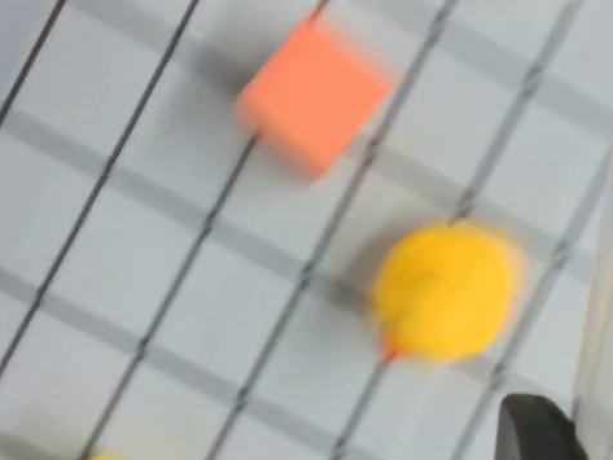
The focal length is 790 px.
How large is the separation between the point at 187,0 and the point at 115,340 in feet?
0.414

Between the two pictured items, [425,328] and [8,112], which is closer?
[425,328]

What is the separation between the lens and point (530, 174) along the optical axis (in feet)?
0.975

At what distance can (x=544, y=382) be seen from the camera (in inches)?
11.51

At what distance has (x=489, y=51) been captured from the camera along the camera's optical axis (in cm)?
29.8

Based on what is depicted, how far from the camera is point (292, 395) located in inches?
11.39

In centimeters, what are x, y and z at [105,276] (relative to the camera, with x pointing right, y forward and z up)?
(-7.3, 28.9, -1.7)

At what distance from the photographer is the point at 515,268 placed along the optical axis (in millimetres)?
295

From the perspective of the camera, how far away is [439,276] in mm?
265

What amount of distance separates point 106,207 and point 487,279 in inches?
5.45

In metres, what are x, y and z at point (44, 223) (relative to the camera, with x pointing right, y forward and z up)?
(-0.094, 0.290, 0.002)

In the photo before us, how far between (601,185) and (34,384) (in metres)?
0.222

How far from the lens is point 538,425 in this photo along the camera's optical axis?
99 mm

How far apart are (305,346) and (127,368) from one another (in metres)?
0.065

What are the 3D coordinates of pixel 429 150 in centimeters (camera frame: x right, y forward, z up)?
(4.6, 29.6, 3.0)

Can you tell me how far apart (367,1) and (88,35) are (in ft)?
0.335

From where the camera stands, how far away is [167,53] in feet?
0.960

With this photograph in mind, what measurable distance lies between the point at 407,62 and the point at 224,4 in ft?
0.231

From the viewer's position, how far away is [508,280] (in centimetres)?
27.1

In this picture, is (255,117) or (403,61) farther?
(403,61)

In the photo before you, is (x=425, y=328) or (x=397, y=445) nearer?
(x=425, y=328)
